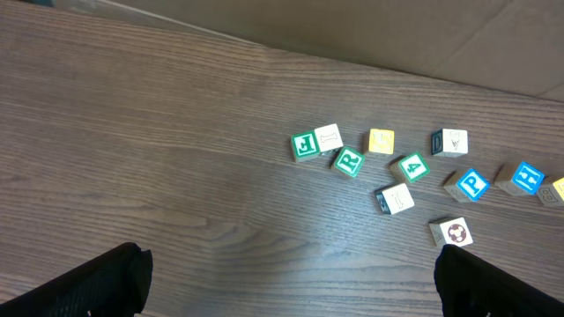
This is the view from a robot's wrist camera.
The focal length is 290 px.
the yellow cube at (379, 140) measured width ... 35 millimeters
